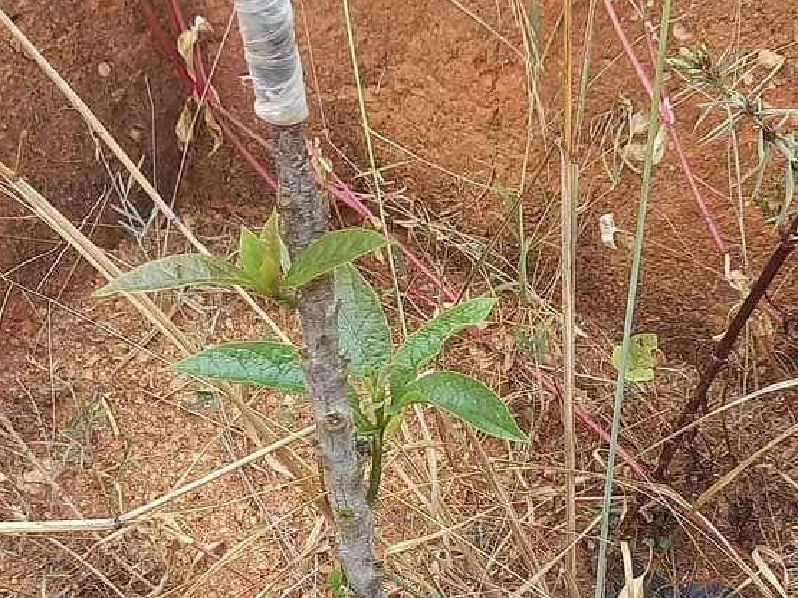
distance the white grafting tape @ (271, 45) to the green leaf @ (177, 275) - 10.5 centimetres
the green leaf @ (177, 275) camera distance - 54.5 centimetres
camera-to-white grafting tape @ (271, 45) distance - 49.6 centimetres
